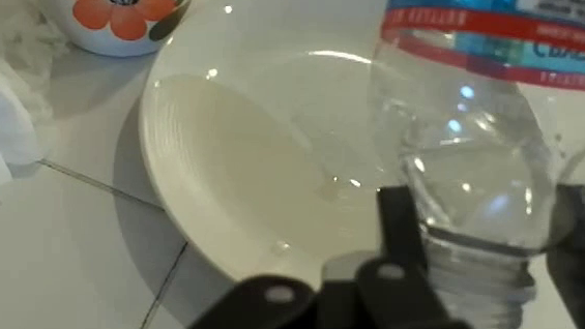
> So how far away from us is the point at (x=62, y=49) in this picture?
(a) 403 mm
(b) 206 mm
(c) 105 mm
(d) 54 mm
(a)
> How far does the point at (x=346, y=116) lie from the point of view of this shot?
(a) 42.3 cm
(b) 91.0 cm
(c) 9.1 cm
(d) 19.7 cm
(a)
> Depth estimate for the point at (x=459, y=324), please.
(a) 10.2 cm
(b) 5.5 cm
(a)
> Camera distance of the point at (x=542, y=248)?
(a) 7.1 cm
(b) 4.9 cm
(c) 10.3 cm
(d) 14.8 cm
(d)
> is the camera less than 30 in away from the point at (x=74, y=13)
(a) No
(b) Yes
(b)
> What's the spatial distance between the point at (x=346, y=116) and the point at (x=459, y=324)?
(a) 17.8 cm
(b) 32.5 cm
(b)
